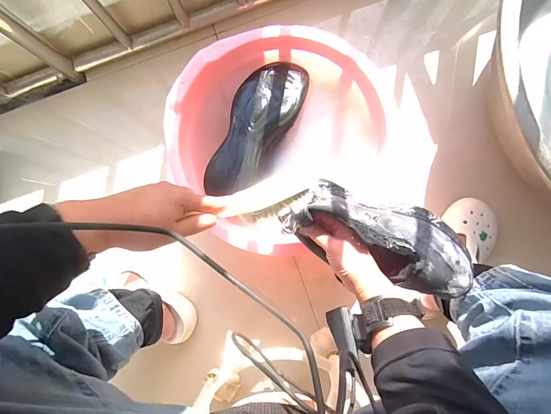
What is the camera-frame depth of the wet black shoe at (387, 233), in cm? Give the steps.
Edges: (278, 215), (473, 281)
Actual size across the view ~ 27.4 cm
Size in the image = sqrt((473 - 278)**2 + (281 - 215)**2) = 206 px
Focal length ~ 310 px
Distance from the camera = focal length * actual size / size in the image = 310 * 27.4 / 206 = 41.2 cm
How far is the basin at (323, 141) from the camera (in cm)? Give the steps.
Edges: (165, 146), (436, 148)
Actual size across the view ~ 49.0 cm
Size in the image = sqrt((436 - 165)**2 + (148 - 146)**2) = 271 px
Distance from the camera = focal length * actual size / size in the image = 310 * 49.0 / 271 = 56.1 cm
